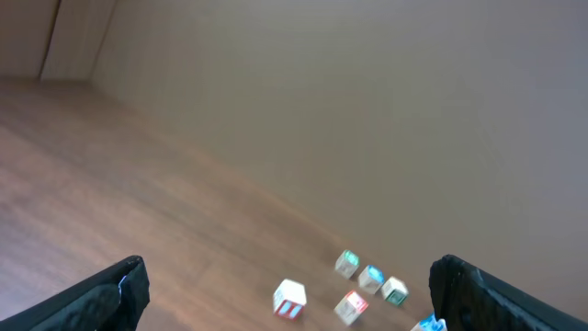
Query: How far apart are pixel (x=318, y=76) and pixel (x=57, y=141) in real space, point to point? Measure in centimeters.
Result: 44.4
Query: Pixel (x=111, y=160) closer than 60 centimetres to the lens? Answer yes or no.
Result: yes
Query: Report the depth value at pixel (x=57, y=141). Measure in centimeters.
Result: 43.1
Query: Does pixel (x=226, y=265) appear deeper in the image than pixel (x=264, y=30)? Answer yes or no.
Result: no
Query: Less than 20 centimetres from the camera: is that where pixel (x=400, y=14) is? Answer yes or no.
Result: no
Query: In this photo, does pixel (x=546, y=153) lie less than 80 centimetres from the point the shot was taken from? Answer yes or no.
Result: yes
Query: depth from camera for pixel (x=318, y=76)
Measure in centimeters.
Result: 58.4
